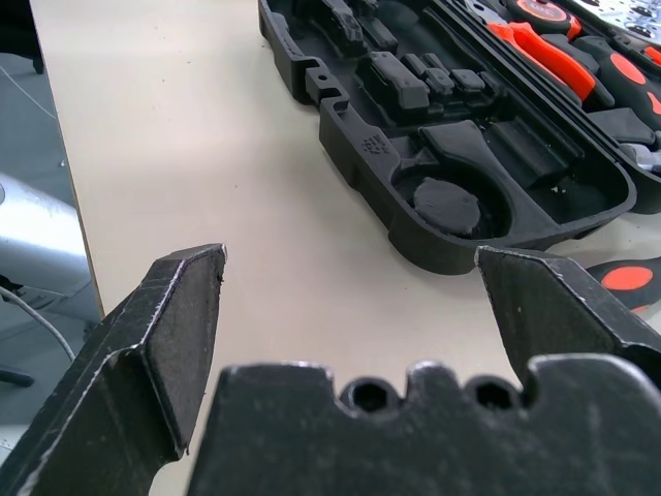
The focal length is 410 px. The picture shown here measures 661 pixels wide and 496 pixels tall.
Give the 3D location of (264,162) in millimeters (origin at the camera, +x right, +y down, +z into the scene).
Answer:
(-32, -42, 209)

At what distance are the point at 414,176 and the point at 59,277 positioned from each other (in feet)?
1.152

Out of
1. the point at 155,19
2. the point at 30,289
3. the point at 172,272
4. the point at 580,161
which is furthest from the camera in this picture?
the point at 30,289

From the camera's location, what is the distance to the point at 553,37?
12.25 inches

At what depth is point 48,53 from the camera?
234 millimetres

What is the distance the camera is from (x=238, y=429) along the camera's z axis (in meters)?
0.046

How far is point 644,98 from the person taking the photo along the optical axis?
0.895 ft

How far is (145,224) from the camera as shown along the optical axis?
174 millimetres

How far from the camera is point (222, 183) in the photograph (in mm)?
196

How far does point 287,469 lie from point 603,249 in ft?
0.757

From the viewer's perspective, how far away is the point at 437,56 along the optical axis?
27.8cm

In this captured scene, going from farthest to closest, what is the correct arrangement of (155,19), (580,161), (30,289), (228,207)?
(30,289) > (155,19) > (580,161) > (228,207)

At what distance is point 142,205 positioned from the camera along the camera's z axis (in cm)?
18.0

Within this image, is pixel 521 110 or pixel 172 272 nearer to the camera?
pixel 172 272

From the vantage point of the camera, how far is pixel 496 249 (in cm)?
9.7

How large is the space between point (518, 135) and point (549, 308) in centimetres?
19.1

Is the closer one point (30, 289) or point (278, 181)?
point (278, 181)

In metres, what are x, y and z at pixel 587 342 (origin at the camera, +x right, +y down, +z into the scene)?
(0.042, 0.016, 0.065)

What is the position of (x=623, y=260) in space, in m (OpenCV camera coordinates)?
(0.143, 0.007, 0.195)

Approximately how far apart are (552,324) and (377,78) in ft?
0.677

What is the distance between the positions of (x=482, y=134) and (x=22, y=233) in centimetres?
36.5

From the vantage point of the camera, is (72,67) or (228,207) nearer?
(228,207)

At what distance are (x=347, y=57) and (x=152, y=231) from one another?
0.180m
